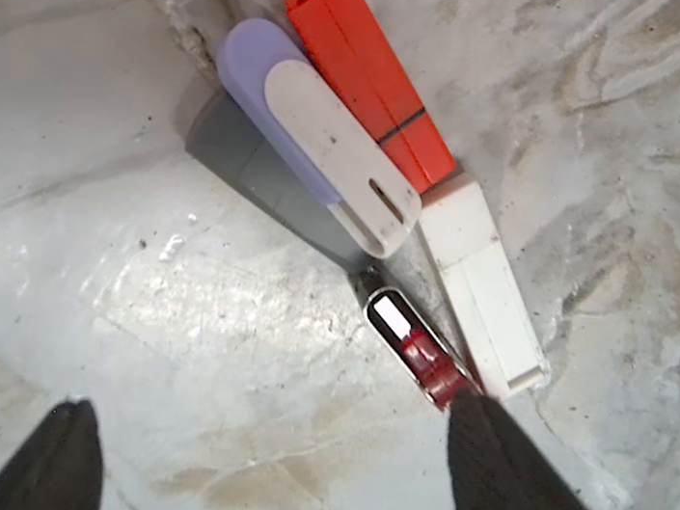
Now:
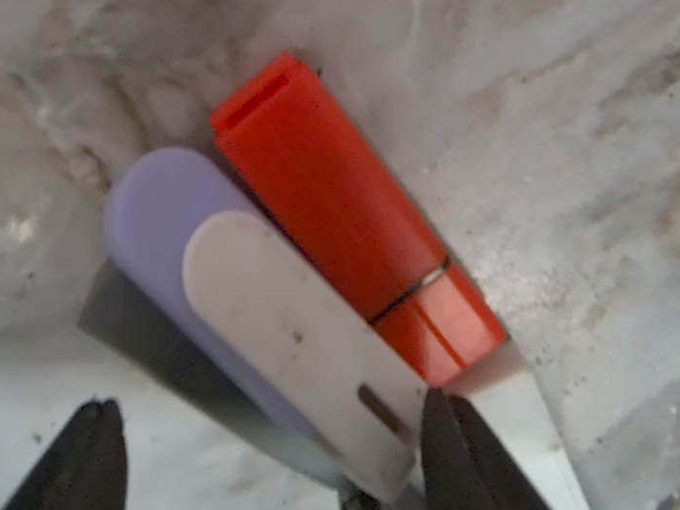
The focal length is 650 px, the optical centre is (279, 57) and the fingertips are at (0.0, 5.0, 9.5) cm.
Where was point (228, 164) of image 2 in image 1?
[293, 32]
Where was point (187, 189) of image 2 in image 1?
[269, 41]
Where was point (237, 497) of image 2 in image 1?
[279, 293]
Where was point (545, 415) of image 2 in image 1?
[490, 220]
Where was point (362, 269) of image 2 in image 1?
[371, 108]
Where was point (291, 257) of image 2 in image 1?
[330, 94]
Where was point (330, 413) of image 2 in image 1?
[352, 192]
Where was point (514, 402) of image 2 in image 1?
[468, 208]
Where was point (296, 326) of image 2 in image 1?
[332, 133]
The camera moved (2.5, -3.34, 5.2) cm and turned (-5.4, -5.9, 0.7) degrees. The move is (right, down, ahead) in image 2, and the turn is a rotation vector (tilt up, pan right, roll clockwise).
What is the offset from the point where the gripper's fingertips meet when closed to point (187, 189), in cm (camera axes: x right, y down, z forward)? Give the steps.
In image 1: (269, 41)
Lens distortion: small
With the camera's turn undone = (269, 41) rotated by (5.4, 5.9, -0.7) degrees = (336, -21)
Parallax in y = -21 - 189 = -210 px
Pixels from centre = -21 - 57 = -78 px
Depth = (focal length * move down - pixels from centre * move ahead) / parallax = (650 * (-3.34) - (-78) * 5.2) / (-210) = (-2171 - (-405.6)) / (-210) = -1765.4 / (-210) = 8.4 cm
Right of the camera = (x - centre x) * depth / focal length = (187 - 279) * 8.4 / 650 = -1.2 cm
Down from the camera = (y - centre y) * depth / focal length = (189 - 57) * 8.4 / 650 = 1.7 cm
From the fingertips = (right, down, depth) - fingertips = (-1.2, 1.7, 8.4) - (0.0, 5.0, 9.5) = (-1.2, -3.3, -1.1) cm
Between the fingers? no
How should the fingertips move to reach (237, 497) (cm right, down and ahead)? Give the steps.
In image 1: (279, 293)
Lens distortion: small
With the camera's turn undone = (279, 293) rotated by (5.4, 5.9, -0.7) degrees = (348, 226)
Parallax in y = 226 - 497 = -271 px
Pixels from centre = 226 - 57 = 169 px
Depth = (focal length * move down - pixels from centre * move ahead) / parallax = (650 * (-3.34) - 169 * 5.2) / (-271) = (-2171 - 878.8) / (-271) = -3049.8 / (-271) = 11.3 cm
Right of the camera ~ -0.7 cm
Down from the camera ~ 7.2 cm
From the fingertips = (right, down, depth) - fingertips = (-0.7, 7.2, 11.3) - (0.0, 5.0, 9.5) = (-0.7, 2.2, 1.8) cm
Between the fingers? no
